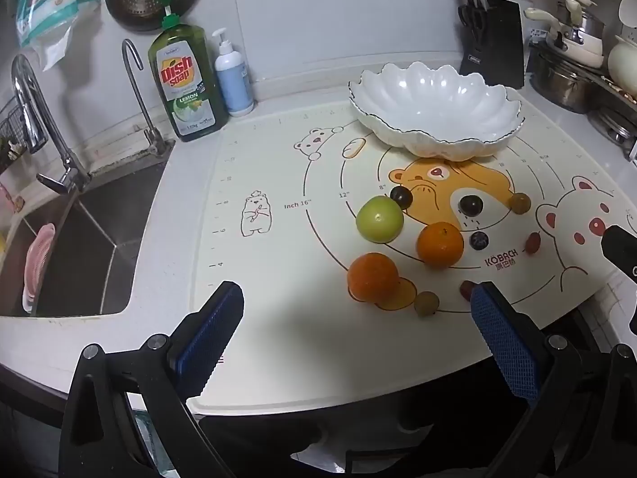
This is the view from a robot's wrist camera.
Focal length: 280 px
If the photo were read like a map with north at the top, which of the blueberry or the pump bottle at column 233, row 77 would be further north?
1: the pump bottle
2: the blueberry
1

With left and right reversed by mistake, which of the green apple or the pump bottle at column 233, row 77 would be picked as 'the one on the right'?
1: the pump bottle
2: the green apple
1

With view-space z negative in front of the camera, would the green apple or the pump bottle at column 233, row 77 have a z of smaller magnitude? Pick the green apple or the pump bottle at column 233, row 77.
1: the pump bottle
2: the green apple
2

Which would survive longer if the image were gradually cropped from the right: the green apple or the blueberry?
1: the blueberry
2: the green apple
2

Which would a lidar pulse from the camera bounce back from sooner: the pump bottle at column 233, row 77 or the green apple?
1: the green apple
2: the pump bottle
1

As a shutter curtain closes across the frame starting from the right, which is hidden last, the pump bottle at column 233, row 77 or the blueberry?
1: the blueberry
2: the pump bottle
2

